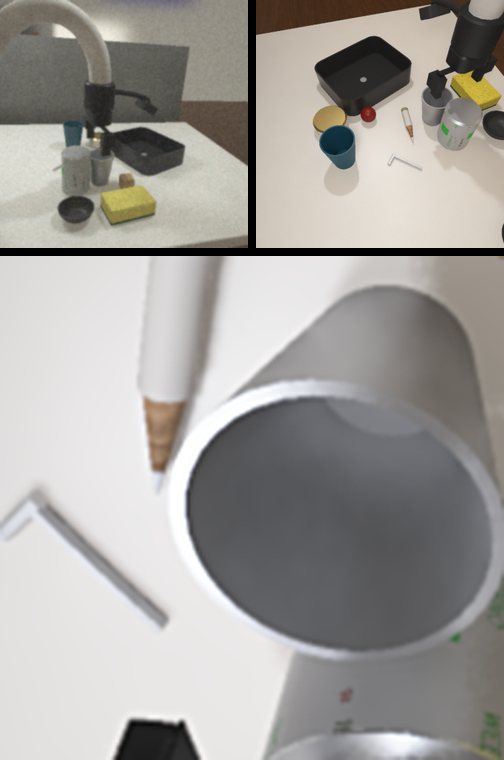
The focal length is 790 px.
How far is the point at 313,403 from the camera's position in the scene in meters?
0.230

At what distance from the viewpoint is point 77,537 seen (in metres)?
0.300

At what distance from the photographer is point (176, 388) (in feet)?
0.770

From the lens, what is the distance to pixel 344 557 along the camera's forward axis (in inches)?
7.95

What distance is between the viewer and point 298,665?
0.201 metres

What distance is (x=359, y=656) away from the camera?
18.0cm

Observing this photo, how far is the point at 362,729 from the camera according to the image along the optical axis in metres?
0.165

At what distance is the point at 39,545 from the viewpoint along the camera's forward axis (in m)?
0.315

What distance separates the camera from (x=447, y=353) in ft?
0.582
